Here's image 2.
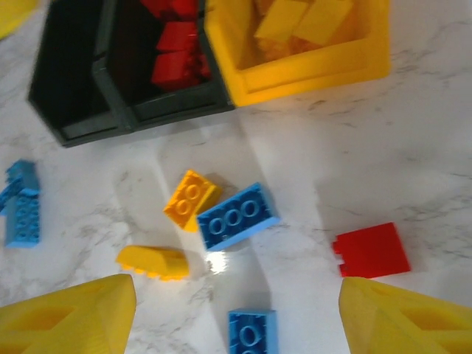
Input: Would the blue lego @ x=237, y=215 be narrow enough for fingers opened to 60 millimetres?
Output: Yes.
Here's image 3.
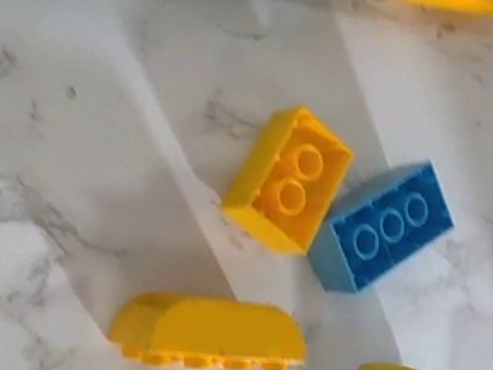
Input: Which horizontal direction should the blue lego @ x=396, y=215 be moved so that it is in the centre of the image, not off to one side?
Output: Left.
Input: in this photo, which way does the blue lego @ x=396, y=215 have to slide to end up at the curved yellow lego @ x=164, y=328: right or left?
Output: Left.
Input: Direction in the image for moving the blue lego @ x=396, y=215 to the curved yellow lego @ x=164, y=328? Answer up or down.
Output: Down.
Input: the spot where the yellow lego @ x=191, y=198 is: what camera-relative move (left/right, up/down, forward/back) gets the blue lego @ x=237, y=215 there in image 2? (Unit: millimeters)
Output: 41 millimetres to the left, 13 millimetres up and 23 millimetres forward.
